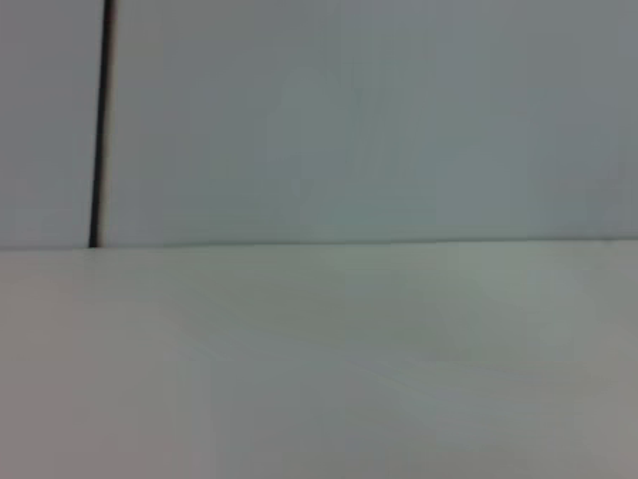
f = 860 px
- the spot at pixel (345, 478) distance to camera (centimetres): 26
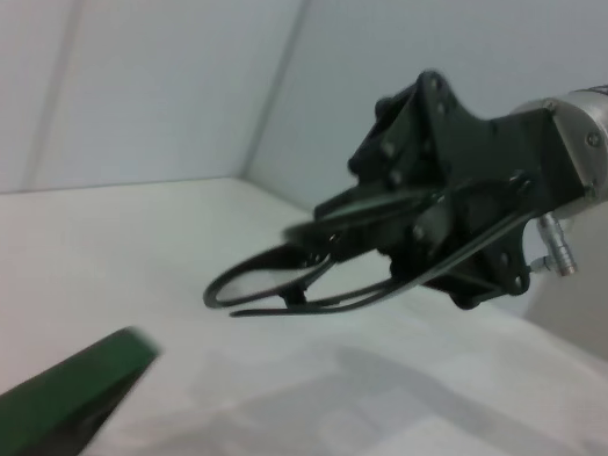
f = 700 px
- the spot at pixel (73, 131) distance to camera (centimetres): 59
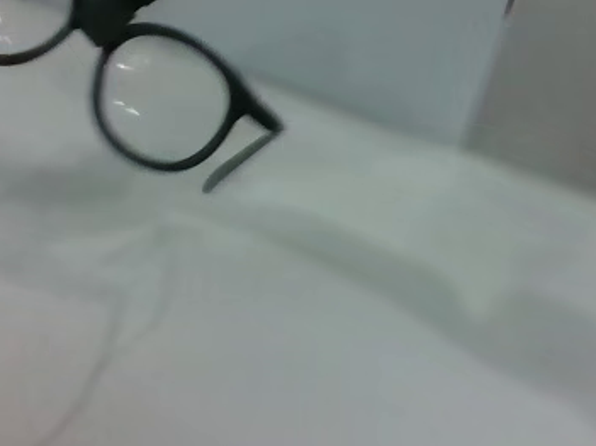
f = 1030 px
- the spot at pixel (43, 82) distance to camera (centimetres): 70
